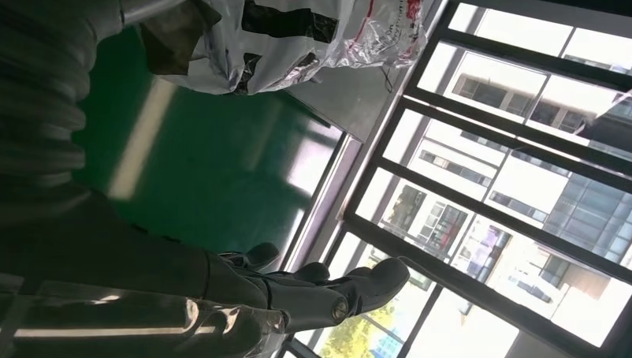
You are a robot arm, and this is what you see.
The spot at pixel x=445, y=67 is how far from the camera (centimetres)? 243 cm.
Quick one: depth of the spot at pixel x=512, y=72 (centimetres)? 225 cm.
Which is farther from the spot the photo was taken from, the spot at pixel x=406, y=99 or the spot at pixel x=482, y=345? The spot at pixel x=406, y=99.
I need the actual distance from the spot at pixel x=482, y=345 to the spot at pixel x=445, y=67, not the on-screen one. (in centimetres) 188 cm.
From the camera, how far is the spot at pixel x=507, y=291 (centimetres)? 209 cm.
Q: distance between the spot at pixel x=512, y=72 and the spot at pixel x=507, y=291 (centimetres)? 142 cm.
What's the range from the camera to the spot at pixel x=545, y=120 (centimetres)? 214 cm.
